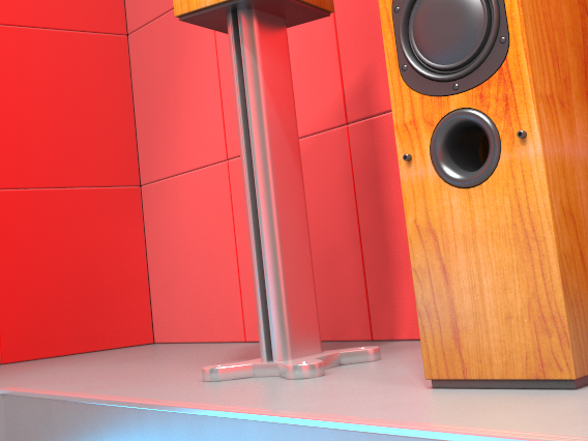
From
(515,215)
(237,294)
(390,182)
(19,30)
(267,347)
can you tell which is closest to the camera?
(515,215)

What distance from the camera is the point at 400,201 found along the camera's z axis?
6.63 feet

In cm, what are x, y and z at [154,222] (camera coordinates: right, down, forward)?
(-44, 0, 286)

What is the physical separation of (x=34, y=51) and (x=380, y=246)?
1321 mm

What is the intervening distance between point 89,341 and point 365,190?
110cm

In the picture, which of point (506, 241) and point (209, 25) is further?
point (209, 25)

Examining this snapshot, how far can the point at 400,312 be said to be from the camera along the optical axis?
6.69 ft

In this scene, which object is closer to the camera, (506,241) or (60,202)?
(506,241)

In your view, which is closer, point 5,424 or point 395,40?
point 395,40

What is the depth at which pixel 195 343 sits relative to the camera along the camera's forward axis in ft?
8.88

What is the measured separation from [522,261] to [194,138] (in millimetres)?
1673

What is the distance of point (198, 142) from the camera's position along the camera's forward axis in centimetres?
265

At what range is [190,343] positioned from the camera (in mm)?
2725

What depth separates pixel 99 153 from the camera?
112 inches

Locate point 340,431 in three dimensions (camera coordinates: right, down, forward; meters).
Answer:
(0.05, 0.22, 1.00)

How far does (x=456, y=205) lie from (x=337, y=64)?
3.45 ft

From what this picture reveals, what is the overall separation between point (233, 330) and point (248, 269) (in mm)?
191

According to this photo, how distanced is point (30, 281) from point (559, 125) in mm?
1900

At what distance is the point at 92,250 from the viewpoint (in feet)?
9.17

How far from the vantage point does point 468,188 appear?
3.80 ft

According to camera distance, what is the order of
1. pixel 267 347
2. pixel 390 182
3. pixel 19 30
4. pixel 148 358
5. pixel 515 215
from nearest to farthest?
1. pixel 515 215
2. pixel 267 347
3. pixel 390 182
4. pixel 148 358
5. pixel 19 30

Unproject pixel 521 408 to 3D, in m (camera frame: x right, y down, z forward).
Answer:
(0.24, 0.19, 0.99)

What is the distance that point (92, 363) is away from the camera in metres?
2.27
